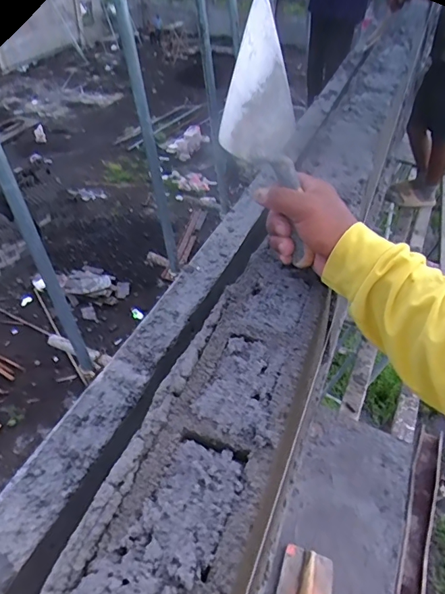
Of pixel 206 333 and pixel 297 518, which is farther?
pixel 297 518

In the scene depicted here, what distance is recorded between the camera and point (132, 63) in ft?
5.620

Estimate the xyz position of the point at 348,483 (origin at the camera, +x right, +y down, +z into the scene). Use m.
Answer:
(0.405, 0.598, 1.461)

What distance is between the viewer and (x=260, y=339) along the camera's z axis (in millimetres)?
447

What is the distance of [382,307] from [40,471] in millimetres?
628

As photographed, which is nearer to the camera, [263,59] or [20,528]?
[263,59]

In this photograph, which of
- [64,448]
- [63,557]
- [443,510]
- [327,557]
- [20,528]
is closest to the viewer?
[63,557]

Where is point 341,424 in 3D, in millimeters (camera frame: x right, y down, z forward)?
(424, 454, 1618)

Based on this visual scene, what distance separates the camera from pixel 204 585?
0.292 m

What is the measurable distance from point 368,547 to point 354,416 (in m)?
0.439

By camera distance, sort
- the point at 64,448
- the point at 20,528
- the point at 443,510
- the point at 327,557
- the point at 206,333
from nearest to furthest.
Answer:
the point at 206,333 < the point at 20,528 < the point at 64,448 < the point at 327,557 < the point at 443,510

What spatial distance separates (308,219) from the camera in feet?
1.470

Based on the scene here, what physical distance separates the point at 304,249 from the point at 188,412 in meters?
0.215

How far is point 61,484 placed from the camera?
2.435 ft

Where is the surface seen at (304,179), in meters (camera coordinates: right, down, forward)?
(0.090, -0.130, 0.497)

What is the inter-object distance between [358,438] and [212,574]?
1404 mm

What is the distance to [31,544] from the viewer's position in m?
0.678

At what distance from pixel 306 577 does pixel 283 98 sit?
1.246 meters

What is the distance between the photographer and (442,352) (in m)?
0.386

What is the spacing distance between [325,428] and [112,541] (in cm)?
139.4

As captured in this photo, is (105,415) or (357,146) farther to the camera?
(105,415)

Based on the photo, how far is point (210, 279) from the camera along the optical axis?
1.143 metres

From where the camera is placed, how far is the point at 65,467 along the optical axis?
0.760m
